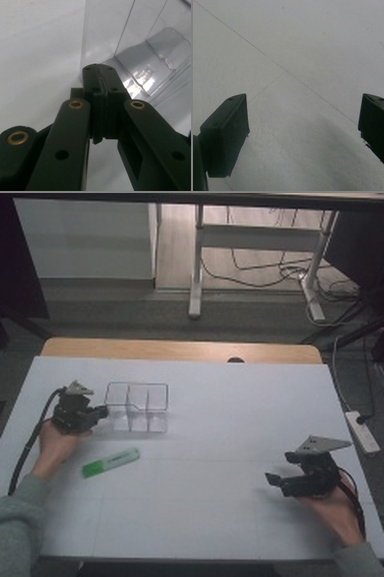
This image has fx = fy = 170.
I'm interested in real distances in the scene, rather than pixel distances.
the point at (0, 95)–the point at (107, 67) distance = 87 millimeters
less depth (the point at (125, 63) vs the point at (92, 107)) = the point at (92, 107)
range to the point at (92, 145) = 126 millimeters
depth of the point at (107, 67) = 123 millimeters
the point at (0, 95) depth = 133 millimeters
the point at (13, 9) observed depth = 177 millimeters
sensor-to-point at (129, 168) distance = 78 millimeters
